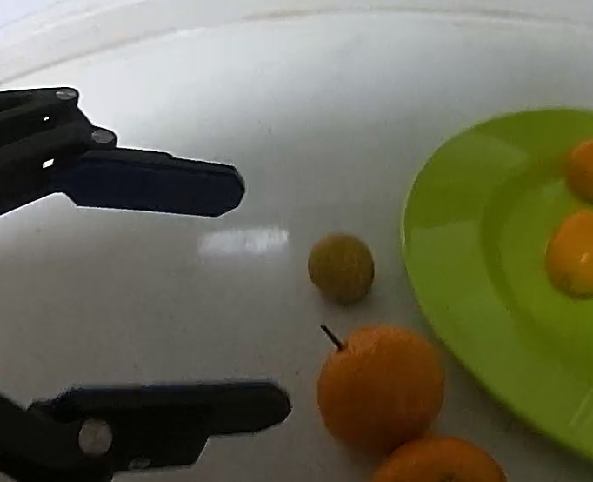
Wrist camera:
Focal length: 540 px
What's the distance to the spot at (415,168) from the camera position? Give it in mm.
275 millimetres.
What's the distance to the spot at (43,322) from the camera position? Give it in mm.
239 millimetres.
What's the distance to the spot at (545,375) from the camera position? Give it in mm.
162 millimetres.
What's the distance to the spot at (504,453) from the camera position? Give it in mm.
157 millimetres.
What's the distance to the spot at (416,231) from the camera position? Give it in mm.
212 millimetres.
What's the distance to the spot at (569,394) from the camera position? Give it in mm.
154 millimetres.
